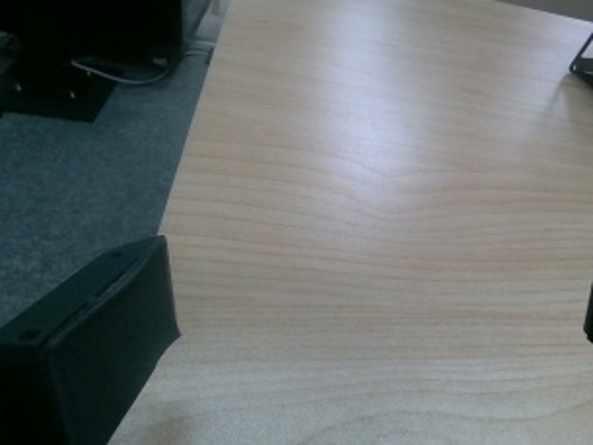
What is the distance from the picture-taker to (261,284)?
0.146 metres

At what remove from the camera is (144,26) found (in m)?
1.311

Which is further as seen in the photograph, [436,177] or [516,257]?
[436,177]

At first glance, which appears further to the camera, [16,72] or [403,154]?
[16,72]

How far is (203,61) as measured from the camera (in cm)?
152.5

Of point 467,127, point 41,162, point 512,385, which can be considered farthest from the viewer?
point 41,162

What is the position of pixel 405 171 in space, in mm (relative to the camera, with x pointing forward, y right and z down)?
(202, 54, -25)

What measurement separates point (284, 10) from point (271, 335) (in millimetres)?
273

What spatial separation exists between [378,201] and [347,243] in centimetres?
3.1

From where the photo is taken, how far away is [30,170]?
3.426ft

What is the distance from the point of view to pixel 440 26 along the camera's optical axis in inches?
14.15

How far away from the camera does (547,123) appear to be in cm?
26.2

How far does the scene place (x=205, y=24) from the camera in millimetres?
1768

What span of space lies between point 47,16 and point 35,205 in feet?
1.726

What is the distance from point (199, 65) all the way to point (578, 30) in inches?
50.89

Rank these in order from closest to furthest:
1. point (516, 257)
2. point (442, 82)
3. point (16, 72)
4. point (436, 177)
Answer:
point (516, 257) < point (436, 177) < point (442, 82) < point (16, 72)

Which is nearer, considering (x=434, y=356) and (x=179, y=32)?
(x=434, y=356)

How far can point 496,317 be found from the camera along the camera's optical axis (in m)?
0.148

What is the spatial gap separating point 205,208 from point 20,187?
1017mm

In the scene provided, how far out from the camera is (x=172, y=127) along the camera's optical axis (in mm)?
1230

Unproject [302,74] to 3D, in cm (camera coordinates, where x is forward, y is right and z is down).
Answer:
(25.5, 0.4, -8.9)

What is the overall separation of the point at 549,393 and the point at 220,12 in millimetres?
2070

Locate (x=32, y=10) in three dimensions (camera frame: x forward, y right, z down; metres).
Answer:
(1.137, -0.662, -0.536)
